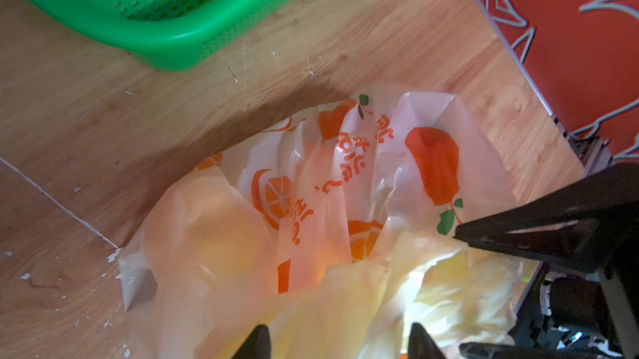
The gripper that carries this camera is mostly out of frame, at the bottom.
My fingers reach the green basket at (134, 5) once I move 7.0 inches to the left, 4.7 inches up and 8.5 inches forward.
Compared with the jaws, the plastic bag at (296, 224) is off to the left.
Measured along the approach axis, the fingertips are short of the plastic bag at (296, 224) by 3.3 inches.
